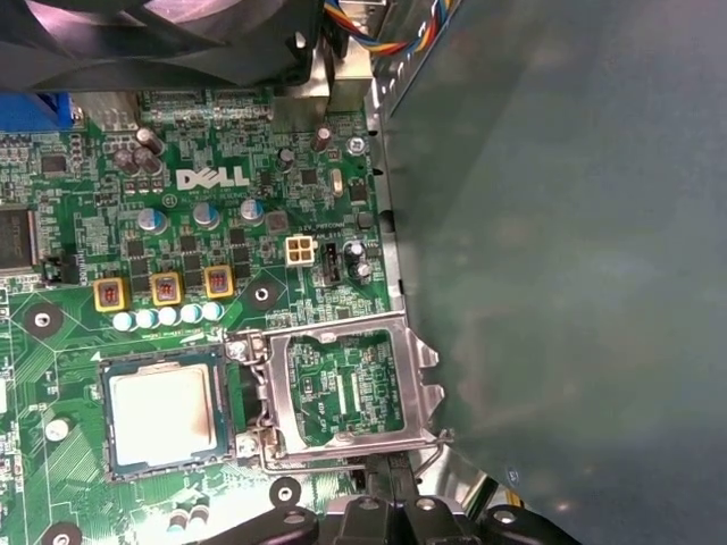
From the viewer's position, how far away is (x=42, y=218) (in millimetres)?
157

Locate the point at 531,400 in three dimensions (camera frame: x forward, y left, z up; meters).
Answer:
(0.105, -0.039, -0.029)

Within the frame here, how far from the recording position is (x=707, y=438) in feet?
0.203

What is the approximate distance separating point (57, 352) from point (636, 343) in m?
0.173

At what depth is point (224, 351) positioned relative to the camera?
16.5 centimetres

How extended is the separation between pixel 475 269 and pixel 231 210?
0.318ft

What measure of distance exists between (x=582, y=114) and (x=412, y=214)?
0.306 ft

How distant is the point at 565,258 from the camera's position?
0.087 meters

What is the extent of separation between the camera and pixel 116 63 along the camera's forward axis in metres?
0.116

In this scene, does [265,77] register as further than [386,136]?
No

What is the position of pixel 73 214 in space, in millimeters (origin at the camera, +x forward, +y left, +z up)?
(160, 104, 23)

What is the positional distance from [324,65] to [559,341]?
0.119m

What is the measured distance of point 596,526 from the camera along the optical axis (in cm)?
8.6

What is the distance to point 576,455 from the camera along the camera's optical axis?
0.296 ft

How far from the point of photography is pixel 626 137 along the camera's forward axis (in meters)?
0.070

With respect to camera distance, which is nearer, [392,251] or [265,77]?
[265,77]

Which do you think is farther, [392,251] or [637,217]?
[392,251]

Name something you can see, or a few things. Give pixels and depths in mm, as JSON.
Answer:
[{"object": "silver cpu", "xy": [160, 413], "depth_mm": 156}]
